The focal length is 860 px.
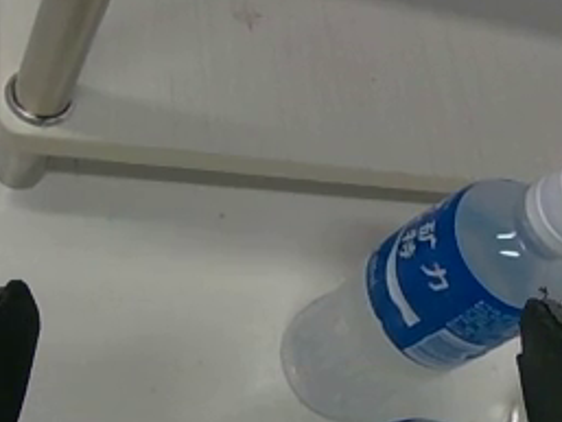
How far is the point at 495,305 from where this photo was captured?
331 millimetres

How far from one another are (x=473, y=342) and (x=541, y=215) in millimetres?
71

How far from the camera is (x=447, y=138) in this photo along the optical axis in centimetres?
48.9

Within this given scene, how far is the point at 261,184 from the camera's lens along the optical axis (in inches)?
19.73

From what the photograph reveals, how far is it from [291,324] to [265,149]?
0.098 m

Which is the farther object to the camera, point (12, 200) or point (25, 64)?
point (12, 200)

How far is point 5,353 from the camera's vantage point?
0.452ft

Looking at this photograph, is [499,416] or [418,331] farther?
[499,416]

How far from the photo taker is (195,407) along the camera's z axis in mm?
425

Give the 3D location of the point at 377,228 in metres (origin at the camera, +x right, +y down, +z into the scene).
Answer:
(0.059, 0.011, 0.523)

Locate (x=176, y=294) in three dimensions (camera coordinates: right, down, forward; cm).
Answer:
(-5.4, 4.3, 44.9)

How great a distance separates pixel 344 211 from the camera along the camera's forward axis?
1.698 feet

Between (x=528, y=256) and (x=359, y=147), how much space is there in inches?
6.03

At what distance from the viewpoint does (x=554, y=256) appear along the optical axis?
316 millimetres

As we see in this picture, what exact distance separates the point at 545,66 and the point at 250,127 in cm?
23.2

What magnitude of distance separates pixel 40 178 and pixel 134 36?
88 mm

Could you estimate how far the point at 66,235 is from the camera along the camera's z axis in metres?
0.438

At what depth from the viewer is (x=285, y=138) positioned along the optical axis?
0.440m

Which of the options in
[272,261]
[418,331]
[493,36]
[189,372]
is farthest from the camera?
[493,36]

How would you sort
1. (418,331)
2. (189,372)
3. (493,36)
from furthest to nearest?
1. (493,36)
2. (189,372)
3. (418,331)

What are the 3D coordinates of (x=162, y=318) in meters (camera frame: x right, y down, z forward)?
(-0.060, 0.055, 0.439)

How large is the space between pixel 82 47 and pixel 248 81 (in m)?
0.113

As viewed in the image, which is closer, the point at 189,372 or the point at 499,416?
the point at 189,372
